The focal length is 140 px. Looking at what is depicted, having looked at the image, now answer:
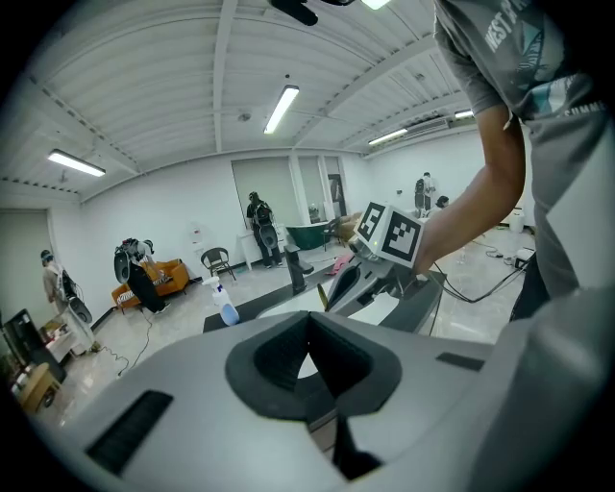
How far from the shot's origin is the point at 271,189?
3.568m

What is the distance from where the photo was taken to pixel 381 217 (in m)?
0.190

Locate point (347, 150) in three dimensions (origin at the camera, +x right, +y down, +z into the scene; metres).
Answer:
(1.277, -3.073, 4.178)

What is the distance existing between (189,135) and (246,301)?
3048 mm

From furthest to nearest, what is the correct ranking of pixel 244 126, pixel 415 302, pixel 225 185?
pixel 225 185 → pixel 244 126 → pixel 415 302

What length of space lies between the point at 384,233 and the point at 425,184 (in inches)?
192.68

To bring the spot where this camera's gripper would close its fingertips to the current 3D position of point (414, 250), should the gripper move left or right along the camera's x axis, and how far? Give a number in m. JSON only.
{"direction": "right", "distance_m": 0.148}

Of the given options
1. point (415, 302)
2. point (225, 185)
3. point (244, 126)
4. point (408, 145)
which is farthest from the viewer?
point (408, 145)

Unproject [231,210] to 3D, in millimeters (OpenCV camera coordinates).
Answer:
(-1776, -765, 3063)

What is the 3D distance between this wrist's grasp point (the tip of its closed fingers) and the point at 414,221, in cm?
18.5

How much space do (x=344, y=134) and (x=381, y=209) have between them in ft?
14.564

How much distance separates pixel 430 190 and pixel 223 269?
19.545ft

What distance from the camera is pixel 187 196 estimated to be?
252.5 centimetres

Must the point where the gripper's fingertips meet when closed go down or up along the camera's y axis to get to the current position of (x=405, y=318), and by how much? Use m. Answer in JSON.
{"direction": "down", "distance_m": 0.144}

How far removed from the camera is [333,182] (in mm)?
4565

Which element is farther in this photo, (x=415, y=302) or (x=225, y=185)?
(x=225, y=185)

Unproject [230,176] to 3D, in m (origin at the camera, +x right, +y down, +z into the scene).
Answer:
(-1.817, -1.579, 2.955)

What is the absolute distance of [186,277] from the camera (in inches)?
102.91

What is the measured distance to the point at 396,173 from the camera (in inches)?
164.81

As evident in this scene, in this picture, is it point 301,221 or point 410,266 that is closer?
point 410,266

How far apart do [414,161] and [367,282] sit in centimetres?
532.6

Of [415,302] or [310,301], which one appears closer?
[415,302]

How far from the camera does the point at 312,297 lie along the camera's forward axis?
501 mm

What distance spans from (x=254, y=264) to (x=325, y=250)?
5.539ft

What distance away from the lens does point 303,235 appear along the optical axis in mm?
3397

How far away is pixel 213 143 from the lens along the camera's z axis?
2.378 metres

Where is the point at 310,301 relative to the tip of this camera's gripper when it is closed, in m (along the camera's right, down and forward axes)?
(0.001, 0.145, 0.371)
